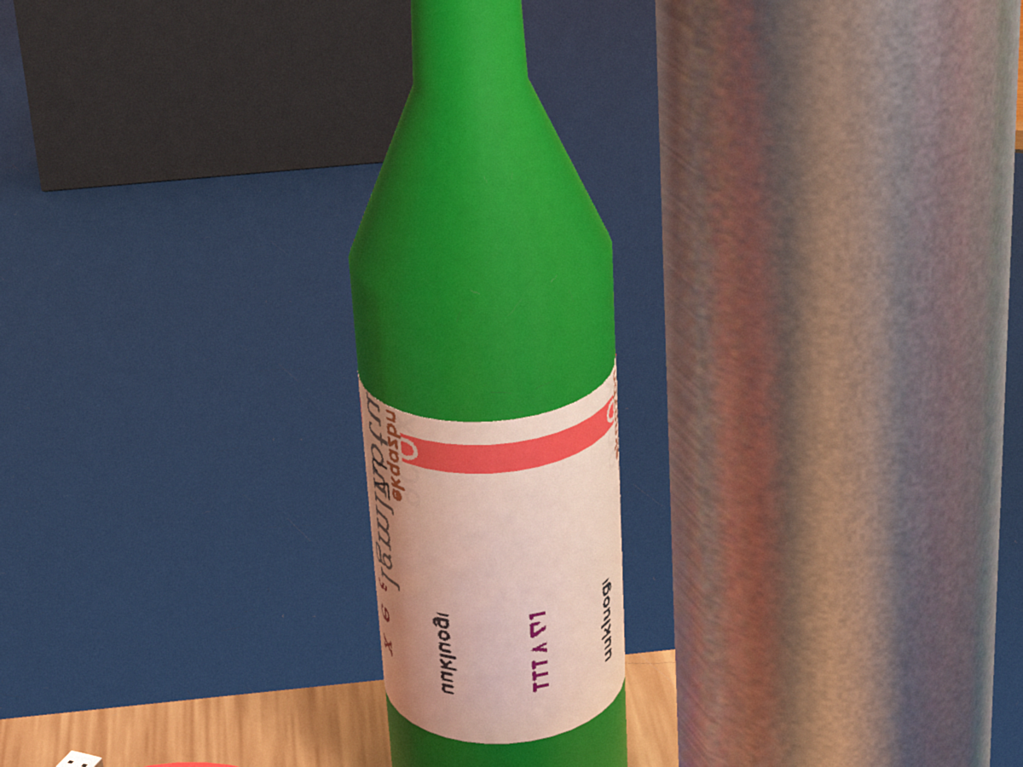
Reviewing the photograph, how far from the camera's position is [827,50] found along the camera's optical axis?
0.34 m

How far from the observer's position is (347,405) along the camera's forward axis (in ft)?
8.79

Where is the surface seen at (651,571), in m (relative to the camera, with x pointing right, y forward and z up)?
(0.138, 2.332, -0.185)

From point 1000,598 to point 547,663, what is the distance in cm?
162.5

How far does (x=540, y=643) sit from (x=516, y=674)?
0.01 metres

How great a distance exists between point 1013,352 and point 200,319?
974 millimetres

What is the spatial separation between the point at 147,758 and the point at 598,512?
0.19 m

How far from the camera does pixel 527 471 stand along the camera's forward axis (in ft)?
2.21

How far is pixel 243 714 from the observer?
80.4cm

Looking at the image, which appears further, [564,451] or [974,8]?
[564,451]

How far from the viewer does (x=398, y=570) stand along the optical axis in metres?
0.70

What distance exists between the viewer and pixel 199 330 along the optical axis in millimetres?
2871

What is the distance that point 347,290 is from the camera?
2.95 metres

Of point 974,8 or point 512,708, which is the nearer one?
point 974,8

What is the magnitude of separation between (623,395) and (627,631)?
0.48 meters

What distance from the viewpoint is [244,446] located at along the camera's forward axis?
260.1 centimetres

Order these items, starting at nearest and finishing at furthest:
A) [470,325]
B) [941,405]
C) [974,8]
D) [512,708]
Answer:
[974,8] < [941,405] < [470,325] < [512,708]

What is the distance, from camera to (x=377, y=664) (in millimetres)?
2210

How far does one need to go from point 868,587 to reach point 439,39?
298 mm

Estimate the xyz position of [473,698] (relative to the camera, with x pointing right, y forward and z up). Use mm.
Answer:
(-11, 708, -94)

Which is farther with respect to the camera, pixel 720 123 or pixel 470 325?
pixel 470 325

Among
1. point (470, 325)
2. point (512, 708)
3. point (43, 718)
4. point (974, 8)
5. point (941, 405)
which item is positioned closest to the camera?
point (974, 8)

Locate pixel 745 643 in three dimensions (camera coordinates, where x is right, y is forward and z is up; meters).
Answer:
(0.039, 0.390, -0.043)
